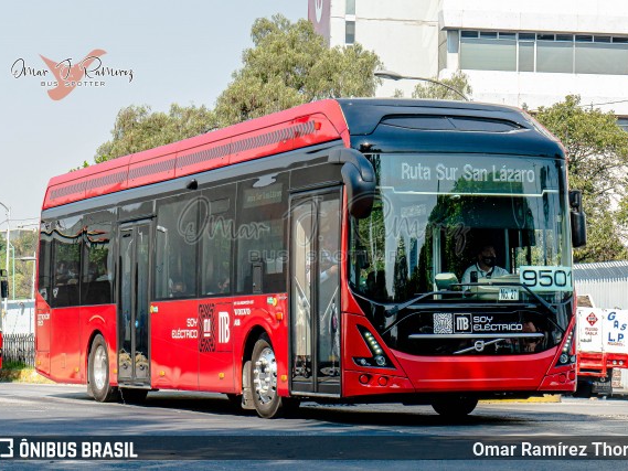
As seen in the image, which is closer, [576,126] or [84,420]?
[84,420]

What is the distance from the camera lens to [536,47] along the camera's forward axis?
74.5 meters

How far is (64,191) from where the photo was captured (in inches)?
958

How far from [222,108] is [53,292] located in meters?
31.1

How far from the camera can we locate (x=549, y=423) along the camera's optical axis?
52.5 feet

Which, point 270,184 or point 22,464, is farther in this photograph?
point 270,184

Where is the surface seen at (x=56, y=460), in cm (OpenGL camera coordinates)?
(-205, -179, -1122)

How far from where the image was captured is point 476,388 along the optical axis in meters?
14.8

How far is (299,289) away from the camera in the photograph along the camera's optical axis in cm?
1578

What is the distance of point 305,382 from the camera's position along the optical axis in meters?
15.5

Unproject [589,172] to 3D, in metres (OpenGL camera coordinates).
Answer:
(11.52, 2.63, -58.74)

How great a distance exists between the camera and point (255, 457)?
37.5ft

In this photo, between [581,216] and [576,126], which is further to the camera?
[576,126]

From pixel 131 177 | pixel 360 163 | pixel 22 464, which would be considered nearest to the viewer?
pixel 22 464

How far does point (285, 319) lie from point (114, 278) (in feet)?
20.1

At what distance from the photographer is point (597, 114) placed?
57.7m

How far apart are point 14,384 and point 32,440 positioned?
21.7 metres

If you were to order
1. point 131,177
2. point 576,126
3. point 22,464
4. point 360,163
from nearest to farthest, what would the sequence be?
point 22,464 < point 360,163 < point 131,177 < point 576,126

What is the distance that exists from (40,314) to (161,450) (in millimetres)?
13412

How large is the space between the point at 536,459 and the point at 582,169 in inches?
1907

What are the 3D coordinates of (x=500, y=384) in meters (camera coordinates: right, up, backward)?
(1.98, -1.58, -14.92)

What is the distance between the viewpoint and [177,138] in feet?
190

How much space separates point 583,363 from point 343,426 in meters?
14.2
